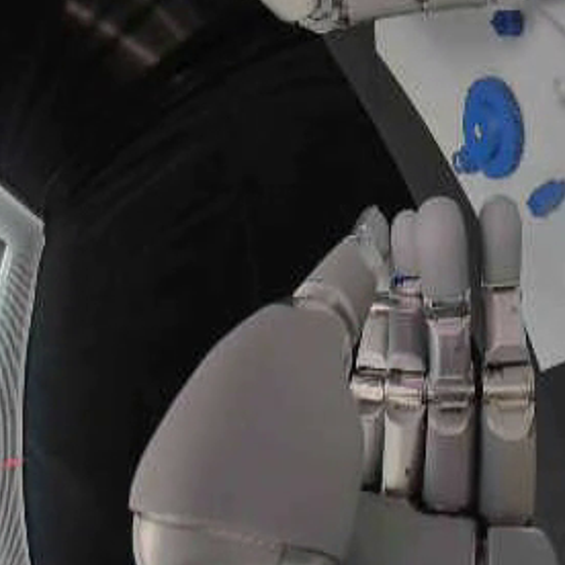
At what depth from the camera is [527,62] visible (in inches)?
4.21

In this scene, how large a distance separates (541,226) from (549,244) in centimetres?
1.2

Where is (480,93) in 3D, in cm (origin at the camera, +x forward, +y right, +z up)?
(15.2, 13.3, 11.3)

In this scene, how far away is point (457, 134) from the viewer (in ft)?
0.713

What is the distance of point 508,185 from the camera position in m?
0.165

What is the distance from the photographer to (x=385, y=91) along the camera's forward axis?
1.172ft

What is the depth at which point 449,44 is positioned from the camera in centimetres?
17.5

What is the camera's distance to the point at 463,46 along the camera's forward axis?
6.28 inches

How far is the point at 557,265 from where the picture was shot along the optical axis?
0.131 m

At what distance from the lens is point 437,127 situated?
0.250m

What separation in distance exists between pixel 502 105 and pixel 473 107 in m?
0.025

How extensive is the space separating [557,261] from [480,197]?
94 mm

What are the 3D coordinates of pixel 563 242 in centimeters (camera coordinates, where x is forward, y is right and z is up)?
(12.1, 17.6, 2.8)

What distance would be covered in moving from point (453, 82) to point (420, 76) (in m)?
0.061

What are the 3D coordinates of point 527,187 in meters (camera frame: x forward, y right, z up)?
(0.145, 0.166, 0.060)

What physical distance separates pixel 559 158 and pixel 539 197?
24 millimetres

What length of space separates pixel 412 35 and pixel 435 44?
4.1 cm

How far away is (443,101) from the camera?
22.1cm
